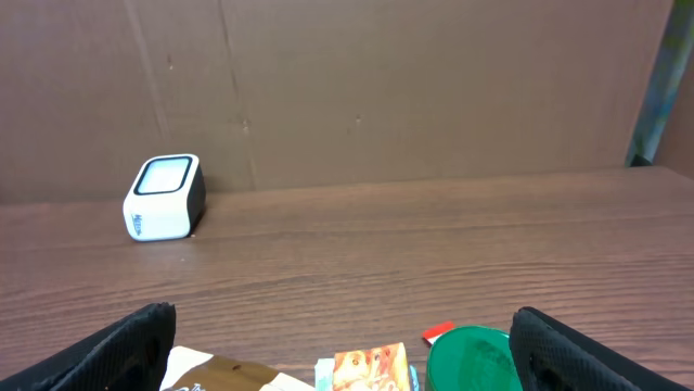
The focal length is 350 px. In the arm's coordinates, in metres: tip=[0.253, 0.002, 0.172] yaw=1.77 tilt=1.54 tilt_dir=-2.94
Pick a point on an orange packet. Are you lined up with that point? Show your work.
Orange packet: pixel (369, 370)
Spot straight below the gripper: below the image
Gap right in the image ≈ 0.007 m
Gap up in the image ≈ 0.086 m
Image right, in the arm's axes = (cos(yaw), sin(yaw)) = (cos(1.77), sin(1.77)) = (-0.198, 0.980)
Image up, in the arm's axes = (-sin(yaw), cos(yaw)) = (-0.980, -0.198)
Move = gap right × image right + gap up × image up = 0.007 × (-0.198, 0.980) + 0.086 × (-0.980, -0.198) = (-0.086, -0.010) m
Goal = tip + move = (0.253, 0.002) + (-0.086, -0.010) = (0.167, -0.008) m
Distance to move = √((-0.086)² + (-0.010)²) = 0.087 m
Lined up (within 0.02 m)? 0.087 ≥ 0.02, so no
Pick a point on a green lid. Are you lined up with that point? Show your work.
Green lid: pixel (472, 356)
Spot straight below the gripper: below the image
Gap right in the image ≈ 0.066 m
Gap up in the image ≈ 0.067 m
Image right, in the arm's axes = (cos(yaw), sin(yaw)) = (cos(1.77), sin(1.77)) = (-0.198, 0.980)
Image up, in the arm's axes = (-sin(yaw), cos(yaw)) = (-0.980, -0.198)
Move = gap right × image right + gap up × image up = 0.066 × (-0.198, 0.980) + 0.067 × (-0.980, -0.198) = (-0.079, 0.051) m
Goal = tip + move = (0.253, 0.002) + (-0.079, 0.051) = (0.174, 0.053) m
Distance to move = √((-0.079)² + 0.051²) = 0.094 m
Lined up (within 0.02 m)? 0.094 ≥ 0.02, so no
